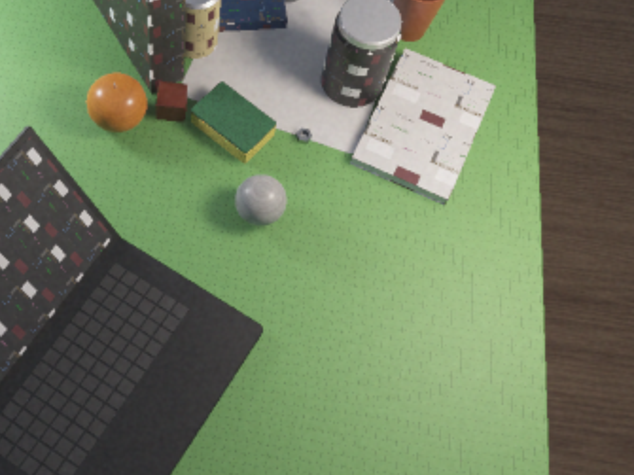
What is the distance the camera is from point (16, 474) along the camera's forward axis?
1036 millimetres

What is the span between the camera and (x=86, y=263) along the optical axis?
1.133 metres

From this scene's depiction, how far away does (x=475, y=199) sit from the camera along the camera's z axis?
1276mm

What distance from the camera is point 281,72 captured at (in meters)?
1.318

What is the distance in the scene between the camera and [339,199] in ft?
4.095

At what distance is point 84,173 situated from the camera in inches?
47.71

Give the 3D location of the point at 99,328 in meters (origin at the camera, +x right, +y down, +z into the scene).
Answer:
(-0.264, 0.111, 1.116)

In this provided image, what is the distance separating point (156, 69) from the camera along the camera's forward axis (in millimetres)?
1225

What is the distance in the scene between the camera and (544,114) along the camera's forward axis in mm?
2217

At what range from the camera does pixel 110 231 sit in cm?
115.5
